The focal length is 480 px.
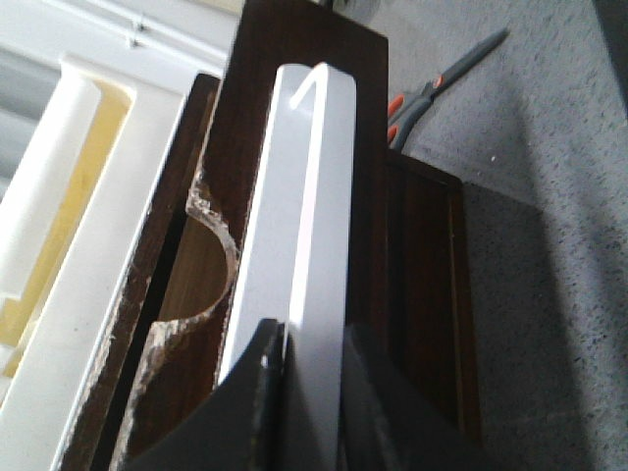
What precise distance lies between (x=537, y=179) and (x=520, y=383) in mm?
121

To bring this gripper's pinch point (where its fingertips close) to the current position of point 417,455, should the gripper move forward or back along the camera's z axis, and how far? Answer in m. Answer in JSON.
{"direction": "back", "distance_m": 0.053}

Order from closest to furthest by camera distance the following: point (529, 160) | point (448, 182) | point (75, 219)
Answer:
point (75, 219) < point (529, 160) < point (448, 182)

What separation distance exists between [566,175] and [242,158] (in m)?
0.208

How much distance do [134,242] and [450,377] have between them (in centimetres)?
18.7

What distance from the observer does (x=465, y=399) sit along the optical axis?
10.72 inches

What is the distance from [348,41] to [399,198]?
0.151 m

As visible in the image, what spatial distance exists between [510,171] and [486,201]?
2.6cm

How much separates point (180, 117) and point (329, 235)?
0.204 meters

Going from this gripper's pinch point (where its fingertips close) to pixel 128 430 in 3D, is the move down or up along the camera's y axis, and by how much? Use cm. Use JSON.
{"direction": "down", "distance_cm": 2.3}

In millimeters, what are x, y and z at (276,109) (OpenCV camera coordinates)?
(-12, -33, 152)

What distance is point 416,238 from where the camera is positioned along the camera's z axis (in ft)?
1.029

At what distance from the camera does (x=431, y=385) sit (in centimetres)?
26.8

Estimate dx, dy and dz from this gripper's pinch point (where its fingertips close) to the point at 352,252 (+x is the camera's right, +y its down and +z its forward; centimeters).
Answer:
(1.2, -2.1, 3.6)

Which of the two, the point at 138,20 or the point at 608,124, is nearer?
the point at 608,124

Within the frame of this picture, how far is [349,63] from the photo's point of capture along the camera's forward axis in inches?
7.29

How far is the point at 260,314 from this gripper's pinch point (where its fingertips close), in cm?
1.7

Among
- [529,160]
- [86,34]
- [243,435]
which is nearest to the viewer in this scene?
[243,435]

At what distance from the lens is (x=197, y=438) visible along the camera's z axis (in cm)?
6.7

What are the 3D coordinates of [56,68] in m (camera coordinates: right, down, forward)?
(-0.456, -0.261, 0.864)

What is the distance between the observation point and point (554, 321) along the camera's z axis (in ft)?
0.837

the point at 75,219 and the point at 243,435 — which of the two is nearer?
the point at 243,435

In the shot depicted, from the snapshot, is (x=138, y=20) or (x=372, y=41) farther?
(x=138, y=20)

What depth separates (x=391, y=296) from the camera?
0.283 metres

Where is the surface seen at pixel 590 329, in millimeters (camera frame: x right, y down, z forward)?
(133, 55, 235)

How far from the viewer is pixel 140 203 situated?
25.2 cm

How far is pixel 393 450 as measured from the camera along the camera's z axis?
0.065 m
